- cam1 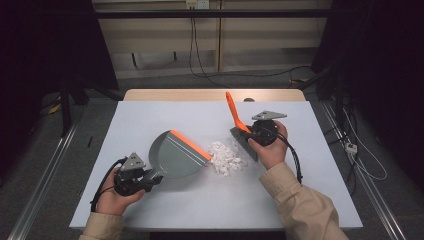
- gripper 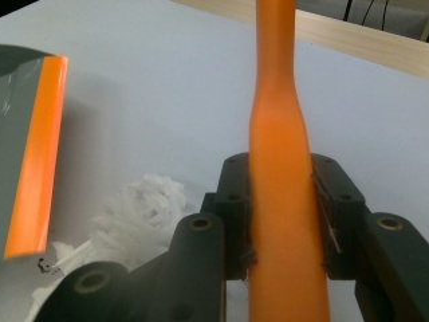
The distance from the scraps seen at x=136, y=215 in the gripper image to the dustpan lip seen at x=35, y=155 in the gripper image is 74 millimetres.
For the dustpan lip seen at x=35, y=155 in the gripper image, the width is 19 millimetres.
